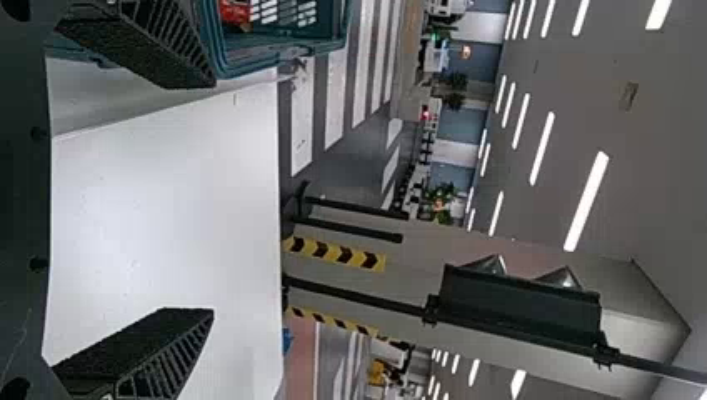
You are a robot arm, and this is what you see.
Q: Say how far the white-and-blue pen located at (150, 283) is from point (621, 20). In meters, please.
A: I don't see a white-and-blue pen.
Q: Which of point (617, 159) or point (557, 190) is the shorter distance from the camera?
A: Point (617, 159)
